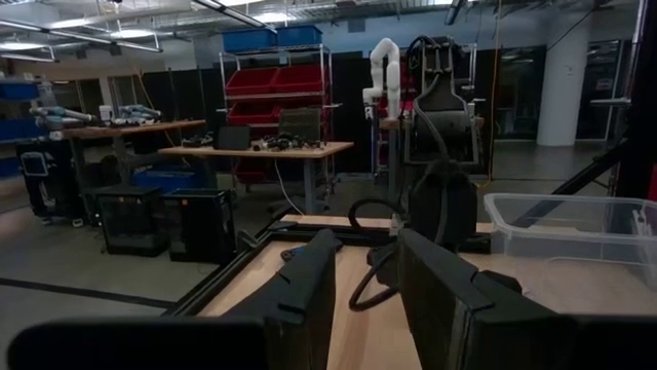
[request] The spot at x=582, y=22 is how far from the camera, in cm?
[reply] around 447.5 centimetres
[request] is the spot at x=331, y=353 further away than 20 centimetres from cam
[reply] yes
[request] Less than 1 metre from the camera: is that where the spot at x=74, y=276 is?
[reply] no
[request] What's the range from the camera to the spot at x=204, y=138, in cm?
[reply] around 337.9 centimetres
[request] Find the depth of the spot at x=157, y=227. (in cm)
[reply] around 270.9 centimetres
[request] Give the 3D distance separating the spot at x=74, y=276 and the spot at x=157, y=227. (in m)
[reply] around 0.632 metres
